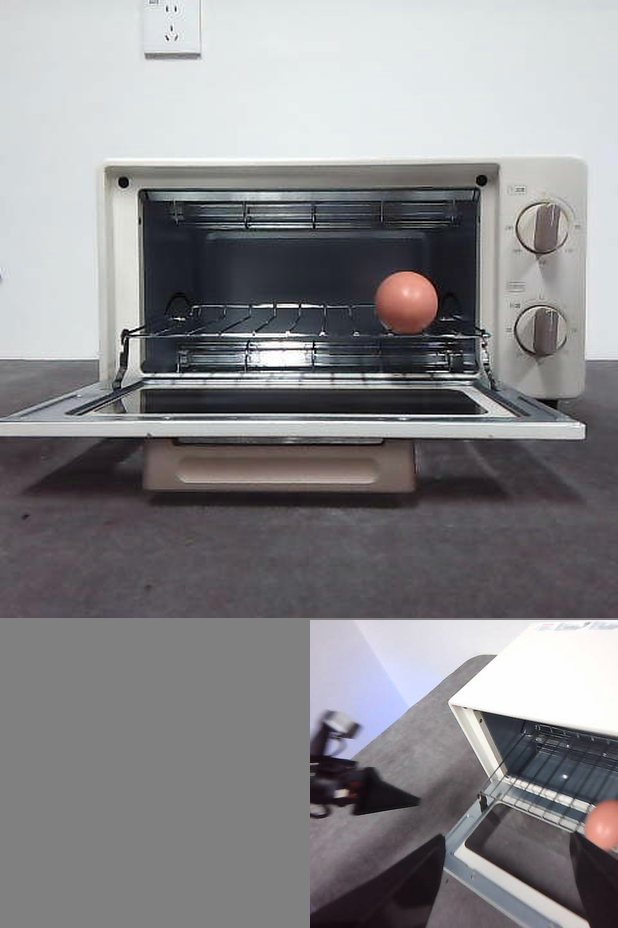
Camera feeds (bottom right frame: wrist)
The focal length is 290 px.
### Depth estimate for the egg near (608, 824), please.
32.3 centimetres

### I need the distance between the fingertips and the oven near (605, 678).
23.9 centimetres

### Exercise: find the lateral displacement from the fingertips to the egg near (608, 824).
right: 11.2 centimetres

